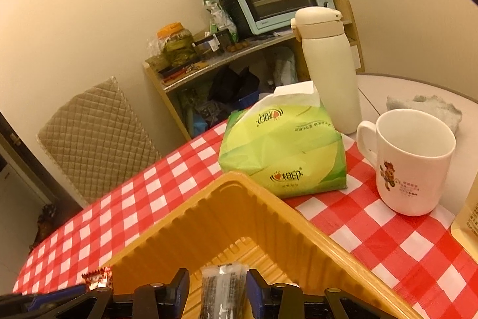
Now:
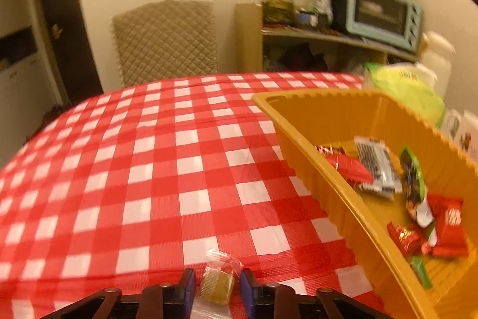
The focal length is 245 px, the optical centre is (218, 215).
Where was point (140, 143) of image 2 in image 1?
hidden
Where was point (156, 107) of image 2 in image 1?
[68, 262]
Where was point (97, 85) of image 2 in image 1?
hidden
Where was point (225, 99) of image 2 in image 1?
[111, 235]
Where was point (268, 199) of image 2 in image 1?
out of view
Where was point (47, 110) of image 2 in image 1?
[38, 214]
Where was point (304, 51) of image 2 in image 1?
[225, 77]
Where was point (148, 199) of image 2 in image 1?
out of view
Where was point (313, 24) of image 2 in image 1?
[215, 48]
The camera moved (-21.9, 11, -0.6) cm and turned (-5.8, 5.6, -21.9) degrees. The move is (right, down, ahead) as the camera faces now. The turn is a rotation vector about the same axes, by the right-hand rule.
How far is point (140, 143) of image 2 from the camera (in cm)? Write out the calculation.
Match in image 1: hidden, so can't triangulate
Depth ~ 29.9 cm
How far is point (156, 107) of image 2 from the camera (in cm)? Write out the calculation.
Match in image 1: (68, 262)
Lens distortion: too large to triangulate
Depth ~ 36.8 cm
